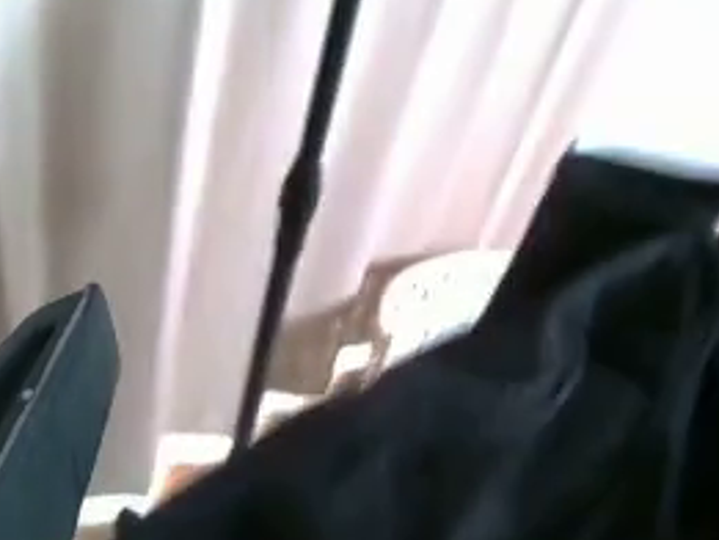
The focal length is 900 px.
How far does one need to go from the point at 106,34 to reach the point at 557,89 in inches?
37.55

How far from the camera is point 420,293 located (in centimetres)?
155.3

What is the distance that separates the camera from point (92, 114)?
0.881 metres

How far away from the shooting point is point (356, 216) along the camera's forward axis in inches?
54.14

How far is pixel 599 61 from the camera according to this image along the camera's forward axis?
1.626 meters

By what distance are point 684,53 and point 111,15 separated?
111.2 cm

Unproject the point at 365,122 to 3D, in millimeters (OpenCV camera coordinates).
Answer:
(9, -196, 1230)

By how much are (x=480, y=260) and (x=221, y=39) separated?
80.1 cm

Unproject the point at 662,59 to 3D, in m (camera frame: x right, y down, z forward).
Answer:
(0.543, -0.375, 1.625)

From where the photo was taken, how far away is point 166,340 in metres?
1.197

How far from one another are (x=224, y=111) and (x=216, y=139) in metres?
0.035

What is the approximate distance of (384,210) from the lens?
4.681ft

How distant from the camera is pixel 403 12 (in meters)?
1.138

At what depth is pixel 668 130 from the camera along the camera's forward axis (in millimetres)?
1658

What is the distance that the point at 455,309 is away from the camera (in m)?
1.616

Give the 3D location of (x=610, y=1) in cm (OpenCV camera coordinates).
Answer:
(41.5, -44.1, 151.1)
